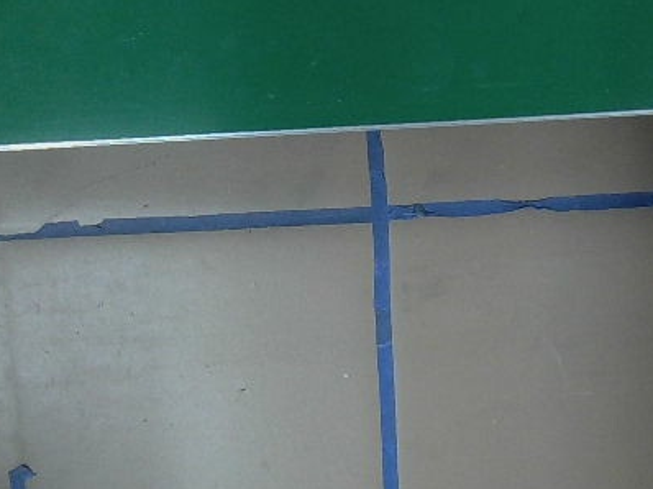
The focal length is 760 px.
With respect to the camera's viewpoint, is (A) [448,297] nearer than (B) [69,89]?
No

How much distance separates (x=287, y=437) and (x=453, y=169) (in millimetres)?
217

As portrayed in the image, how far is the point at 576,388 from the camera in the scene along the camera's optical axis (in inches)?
20.20

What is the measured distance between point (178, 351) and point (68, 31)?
0.22m

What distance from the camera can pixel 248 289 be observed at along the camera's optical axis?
1.702 feet

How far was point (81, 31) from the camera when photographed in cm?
41.4

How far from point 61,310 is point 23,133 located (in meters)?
0.15

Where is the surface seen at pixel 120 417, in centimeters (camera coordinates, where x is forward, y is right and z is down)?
(53.0, -14.3, 12.1)

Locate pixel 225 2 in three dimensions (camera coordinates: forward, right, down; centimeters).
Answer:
(40.8, -5.3, -12.7)

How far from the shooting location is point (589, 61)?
1.317 ft

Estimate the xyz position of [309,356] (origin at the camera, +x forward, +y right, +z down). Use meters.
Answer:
(0.521, -0.012, 0.078)

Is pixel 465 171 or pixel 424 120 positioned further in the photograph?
pixel 465 171

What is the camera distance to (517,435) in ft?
1.70

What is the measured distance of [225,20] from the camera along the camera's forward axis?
409 millimetres

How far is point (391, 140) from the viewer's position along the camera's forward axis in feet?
1.66

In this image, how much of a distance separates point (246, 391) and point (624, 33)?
0.33 m

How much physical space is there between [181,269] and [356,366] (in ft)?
0.45

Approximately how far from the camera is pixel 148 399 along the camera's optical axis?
52.8 cm

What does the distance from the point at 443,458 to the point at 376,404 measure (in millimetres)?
61

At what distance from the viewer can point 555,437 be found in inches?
20.34
